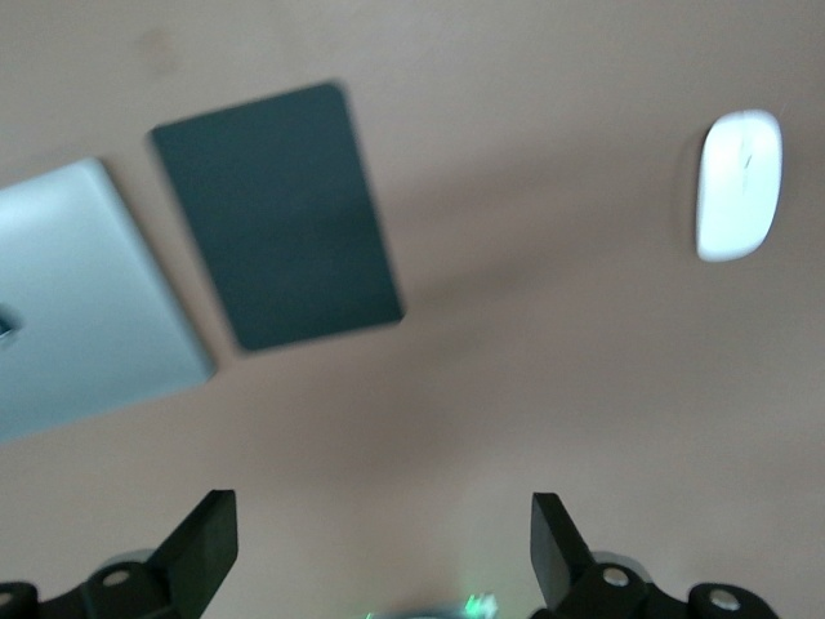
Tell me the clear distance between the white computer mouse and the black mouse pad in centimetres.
25.9
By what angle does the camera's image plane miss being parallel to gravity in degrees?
67
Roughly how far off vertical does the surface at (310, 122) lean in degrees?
90
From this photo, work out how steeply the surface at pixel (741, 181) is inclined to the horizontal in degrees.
4
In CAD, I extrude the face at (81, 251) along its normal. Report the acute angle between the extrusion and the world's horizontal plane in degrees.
89
